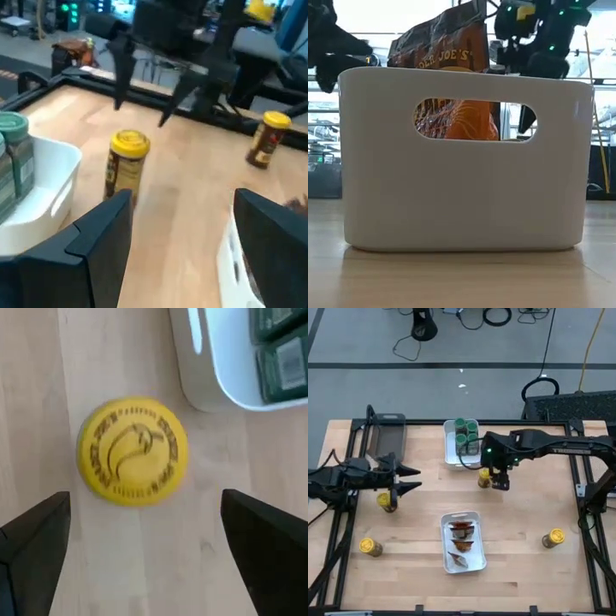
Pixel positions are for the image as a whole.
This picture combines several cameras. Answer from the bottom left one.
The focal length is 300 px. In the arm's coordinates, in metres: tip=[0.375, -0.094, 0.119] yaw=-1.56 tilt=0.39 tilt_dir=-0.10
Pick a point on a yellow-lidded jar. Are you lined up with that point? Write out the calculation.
Yellow-lidded jar: pixel (133, 452)
Going straight down, the gripper lands at: (140, 498)
Offset right in the picture ≈ -0.004 m
Offset up in the picture ≈ 0.019 m
Picture right, in the arm's axes = (cos(yaw), sin(yaw)) = (cos(-1.56), sin(-1.56)) = (0.011, -1.000)
Picture up, in the arm's axes = (-sin(yaw), cos(yaw)) = (1.000, 0.011)
Move = offset right × picture right + offset up × picture up = -0.004 × (0.011, -1.000) + 0.019 × (1.000, 0.011) = (0.019, 0.004) m
Target = tip + move = (0.375, -0.094) + (0.019, 0.004) = (0.394, -0.090) m
Length of the move = √(0.019² + 0.004²) = 0.019 m
Lined up (within 0.02 m)? 0.019 < 0.02, so yes
